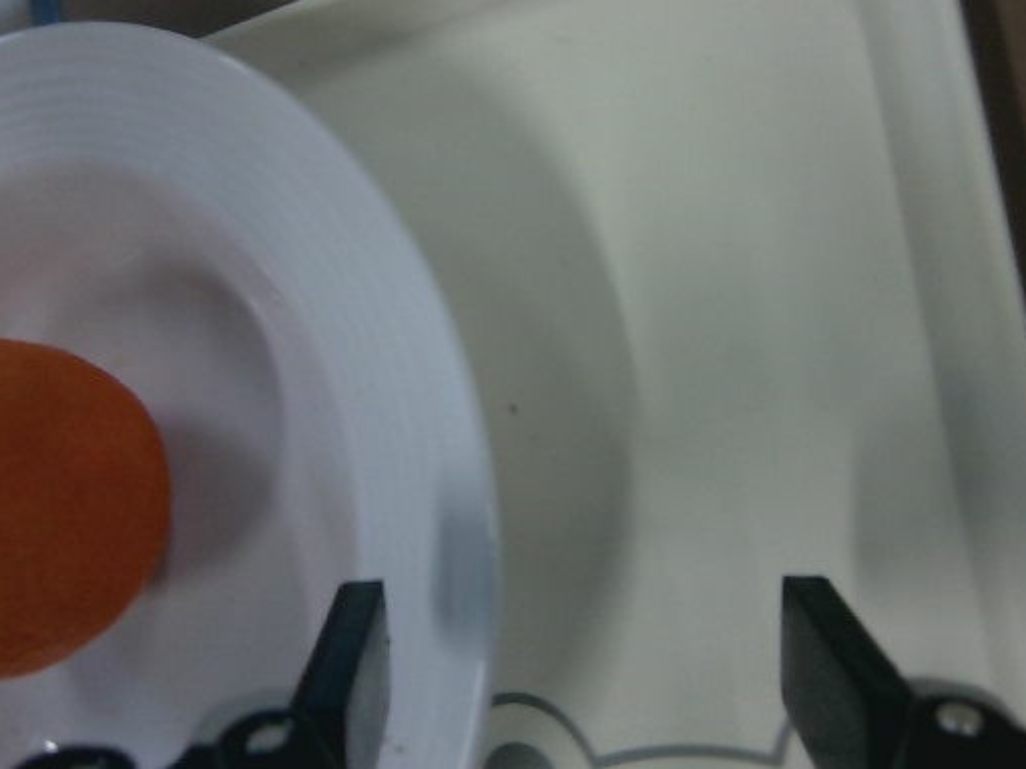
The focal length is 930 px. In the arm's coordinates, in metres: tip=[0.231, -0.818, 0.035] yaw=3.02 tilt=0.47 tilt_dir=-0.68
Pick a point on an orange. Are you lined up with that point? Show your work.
Orange: at (15, 462)
Spot straight below the gripper: (626, 593)
Offset right in the picture ≈ -0.109 m
Offset up in the picture ≈ 0.028 m
Picture right, in the arm's axes = (cos(yaw), sin(yaw)) = (cos(3.02), sin(3.02)) = (-0.993, 0.121)
Picture up, in the arm's axes = (-sin(yaw), cos(yaw)) = (-0.121, -0.993)
Move = offset right × picture right + offset up × picture up = -0.109 × (-0.993, 0.121) + 0.028 × (-0.121, -0.993) = (0.105, -0.041) m
Target = tip + move = (0.231, -0.818) + (0.105, -0.041) = (0.336, -0.859) m
Length of the move = √(0.105² + (-0.041)²) = 0.113 m
Lined up (within 0.02 m)? 0.113 ≥ 0.02, so no
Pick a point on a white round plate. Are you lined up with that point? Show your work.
White round plate: at (103, 191)
Spot straight below the gripper: (626, 593)
Offset right in the picture ≈ -0.110 m
Offset up in the picture ≈ 0.087 m
Picture right, in the arm's axes = (cos(yaw), sin(yaw)) = (cos(3.02), sin(3.02)) = (-0.993, 0.121)
Picture up, in the arm's axes = (-sin(yaw), cos(yaw)) = (-0.121, -0.993)
Move = offset right × picture right + offset up × picture up = -0.110 × (-0.993, 0.121) + 0.087 × (-0.121, -0.993) = (0.099, -0.100) m
Target = tip + move = (0.231, -0.818) + (0.099, -0.100) = (0.330, -0.918) m
Length of the move = √(0.099² + (-0.100)²) = 0.141 m
Lined up (within 0.02 m)? 0.141 ≥ 0.02, so no
